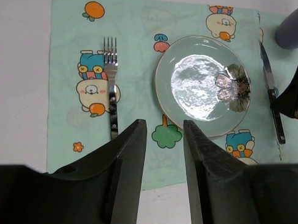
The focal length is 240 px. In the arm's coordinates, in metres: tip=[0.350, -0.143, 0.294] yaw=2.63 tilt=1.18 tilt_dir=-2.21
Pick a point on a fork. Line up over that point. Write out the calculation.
Fork: at (111, 88)
Spot straight below the gripper: (121, 150)
Offset right in the image ≈ -0.024 m
Offset up in the image ≈ 0.104 m
Image right, in the arm's axes = (cos(yaw), sin(yaw)) = (cos(2.63), sin(2.63)) = (-0.872, 0.490)
Image up, in the arm's axes = (-sin(yaw), cos(yaw)) = (-0.490, -0.872)
Move = offset right · image right + offset up · image up = -0.024 · (-0.872, 0.490) + 0.104 · (-0.490, -0.872) = (-0.030, -0.102) m
Goal = tip + move = (0.350, -0.143) + (-0.030, -0.102) = (0.320, -0.245) m
Length of the move = √((-0.030)² + (-0.102)²) = 0.106 m
Lined up to begin with (within 0.02 m)? 0.106 ≥ 0.02, so no
